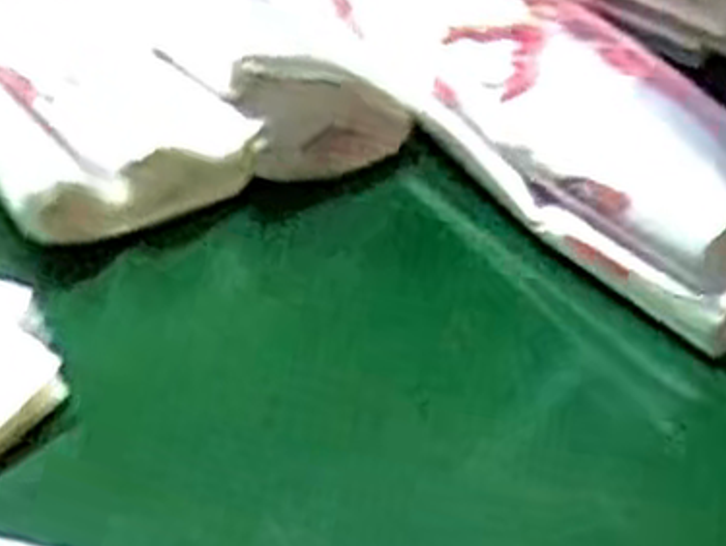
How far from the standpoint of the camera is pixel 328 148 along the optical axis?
22.88 inches

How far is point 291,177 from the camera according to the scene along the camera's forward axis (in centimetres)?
58.2

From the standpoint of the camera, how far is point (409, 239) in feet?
1.92

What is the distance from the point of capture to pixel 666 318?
523 mm

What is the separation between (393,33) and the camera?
0.62 meters

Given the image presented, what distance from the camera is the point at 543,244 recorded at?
1.828 feet

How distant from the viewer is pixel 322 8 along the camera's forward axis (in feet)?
2.08

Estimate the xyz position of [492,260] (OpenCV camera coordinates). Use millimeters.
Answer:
(49, -5, 573)

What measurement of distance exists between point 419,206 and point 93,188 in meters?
0.13

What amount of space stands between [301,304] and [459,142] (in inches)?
3.60

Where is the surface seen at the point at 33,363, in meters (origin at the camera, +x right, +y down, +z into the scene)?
(-0.107, 0.029, 0.483)

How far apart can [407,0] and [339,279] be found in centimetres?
13.8

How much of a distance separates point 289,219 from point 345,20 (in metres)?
0.10

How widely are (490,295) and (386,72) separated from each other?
10.4 cm

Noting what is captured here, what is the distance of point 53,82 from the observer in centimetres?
57.4

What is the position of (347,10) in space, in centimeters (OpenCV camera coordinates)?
(-0.7, -11.3, 64.2)

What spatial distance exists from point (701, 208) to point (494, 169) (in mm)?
94

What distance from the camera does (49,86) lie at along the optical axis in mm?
574
